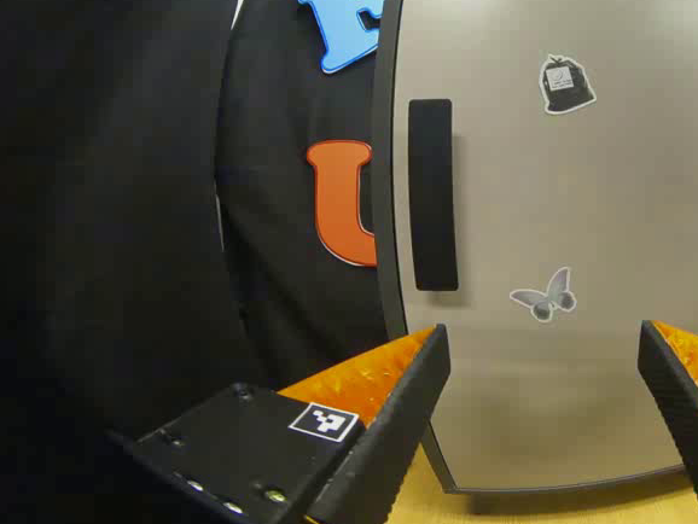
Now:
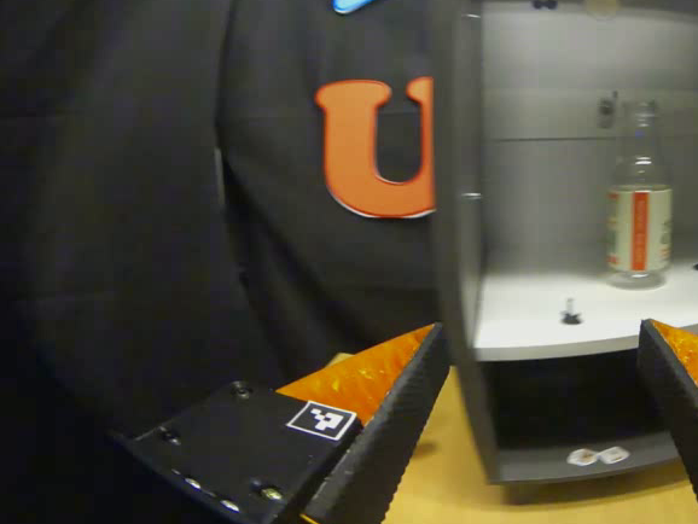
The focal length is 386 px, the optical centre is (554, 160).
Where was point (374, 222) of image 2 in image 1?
[361, 270]
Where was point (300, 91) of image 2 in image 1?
[291, 148]
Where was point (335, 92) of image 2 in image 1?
[323, 150]
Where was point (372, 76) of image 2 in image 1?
[356, 136]
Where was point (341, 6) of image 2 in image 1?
[327, 66]
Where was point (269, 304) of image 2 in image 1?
[267, 339]
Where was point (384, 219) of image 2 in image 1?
[369, 267]
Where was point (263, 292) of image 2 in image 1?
[262, 328]
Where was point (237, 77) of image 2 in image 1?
[233, 130]
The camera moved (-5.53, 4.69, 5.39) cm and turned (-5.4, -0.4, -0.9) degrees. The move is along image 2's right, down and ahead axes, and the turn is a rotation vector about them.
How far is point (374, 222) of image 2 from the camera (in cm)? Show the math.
Match in image 1: (361, 270)
Lens distortion: too large to triangulate
Estimated depth: about 62.6 cm
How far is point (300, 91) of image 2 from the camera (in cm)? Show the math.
Match in image 1: (291, 148)
Lens distortion: too large to triangulate
Estimated depth: about 61.1 cm
